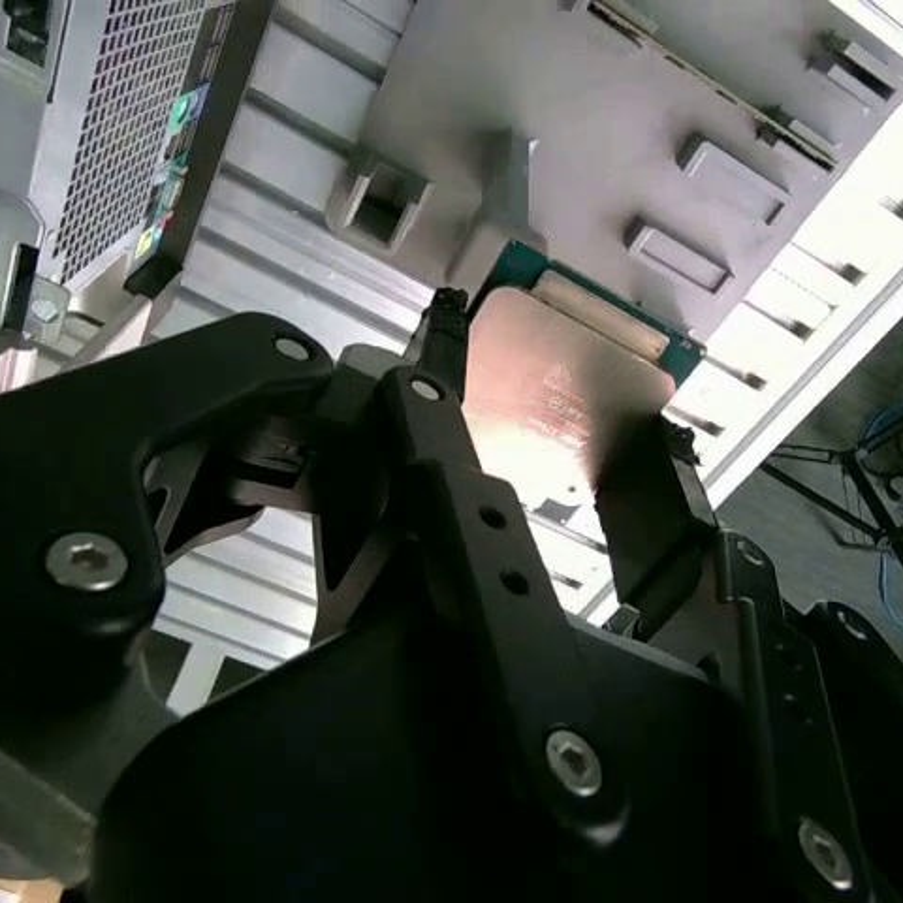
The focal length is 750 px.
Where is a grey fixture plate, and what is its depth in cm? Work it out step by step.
Pixel: (619, 117)
Edge pixels: (381, 90), (830, 184)
Apparent size = sqrt((830 - 381)^2 + (184 - 90)^2) = 459 px
Actual size: about 22.5 cm
Depth = focal length * actual size / apparent size = 750 * 22.5 / 459 = 36.8 cm
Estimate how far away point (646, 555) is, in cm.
13.5
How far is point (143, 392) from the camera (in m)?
0.084
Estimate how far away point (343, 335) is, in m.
0.437
